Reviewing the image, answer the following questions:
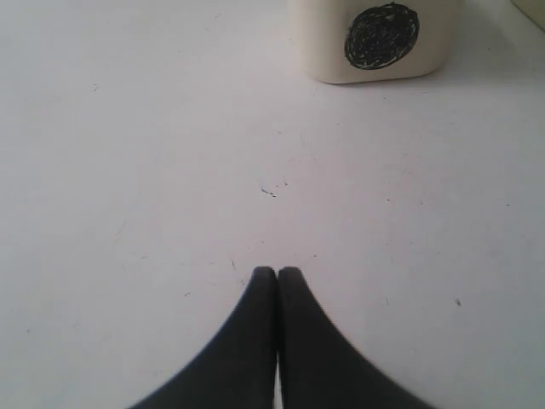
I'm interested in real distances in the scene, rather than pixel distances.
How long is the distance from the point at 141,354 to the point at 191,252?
7.1 centimetres

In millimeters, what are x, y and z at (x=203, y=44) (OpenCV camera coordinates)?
(-84, -175, 523)

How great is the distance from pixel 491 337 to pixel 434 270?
0.05m

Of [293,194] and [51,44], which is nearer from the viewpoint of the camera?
[293,194]

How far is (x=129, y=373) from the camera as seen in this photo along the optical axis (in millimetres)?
224

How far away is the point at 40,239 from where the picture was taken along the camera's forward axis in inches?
11.72

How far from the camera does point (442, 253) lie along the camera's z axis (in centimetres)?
27.3

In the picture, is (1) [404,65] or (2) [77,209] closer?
(2) [77,209]

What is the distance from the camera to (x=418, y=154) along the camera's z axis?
0.35 m

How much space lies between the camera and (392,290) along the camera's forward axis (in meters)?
0.25

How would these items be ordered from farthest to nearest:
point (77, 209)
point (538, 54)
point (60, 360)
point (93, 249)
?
point (538, 54) → point (77, 209) → point (93, 249) → point (60, 360)

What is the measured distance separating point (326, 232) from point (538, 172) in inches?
6.91

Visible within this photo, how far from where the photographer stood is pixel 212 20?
57.5cm

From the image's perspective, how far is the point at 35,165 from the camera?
36.1 cm

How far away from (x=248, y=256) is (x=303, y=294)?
0.18 metres

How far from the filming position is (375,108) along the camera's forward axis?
40.0 cm

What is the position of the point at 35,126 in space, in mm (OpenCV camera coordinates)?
(-226, -57, 406)

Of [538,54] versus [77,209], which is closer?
[77,209]

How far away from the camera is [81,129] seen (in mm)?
398

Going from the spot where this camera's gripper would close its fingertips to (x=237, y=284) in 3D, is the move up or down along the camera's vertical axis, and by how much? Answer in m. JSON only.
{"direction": "down", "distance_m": 0.029}

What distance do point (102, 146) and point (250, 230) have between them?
0.17 metres

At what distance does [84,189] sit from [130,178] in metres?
0.04

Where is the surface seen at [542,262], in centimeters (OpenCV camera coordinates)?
(17.0, 4.8, 26.4)

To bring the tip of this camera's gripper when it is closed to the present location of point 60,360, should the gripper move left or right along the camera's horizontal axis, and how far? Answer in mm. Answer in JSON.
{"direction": "left", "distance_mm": 116}

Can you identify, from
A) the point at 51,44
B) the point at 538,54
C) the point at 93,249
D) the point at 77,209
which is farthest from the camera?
the point at 51,44

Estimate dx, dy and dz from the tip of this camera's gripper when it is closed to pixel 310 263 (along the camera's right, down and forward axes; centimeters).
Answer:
(2.4, 1.9, 15.1)

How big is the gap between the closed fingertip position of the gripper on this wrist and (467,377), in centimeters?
15.2
